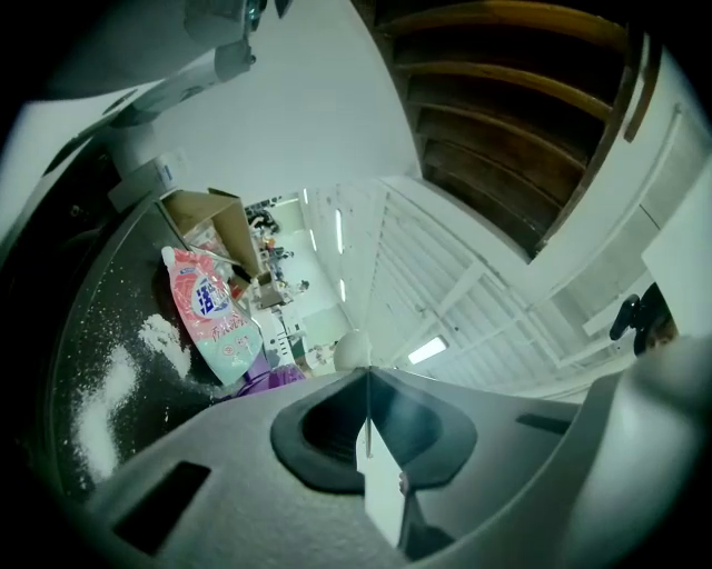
Range to the surface at (x=386, y=288)?
Options: 6.13 m | 2.99 m
2.99 m

Range to the surface at (x=428, y=243)?
Options: 1.85 m | 3.79 m | 2.64 m
1.85 m

Range to the surface at (x=396, y=298)?
Options: 2.83 m | 4.10 m
2.83 m

Range to the surface at (x=365, y=148)?
Options: 1.12 m | 0.51 m
1.12 m

Range to the surface at (x=223, y=217)?
Options: 0.45 m | 0.96 m | 0.66 m
0.66 m

Range to the surface at (x=402, y=250)?
Options: 9.59 m | 2.32 m | 4.72 m
2.32 m

Distance of the surface at (x=280, y=193) from the lens?
Options: 2.28 m | 1.18 m
1.18 m

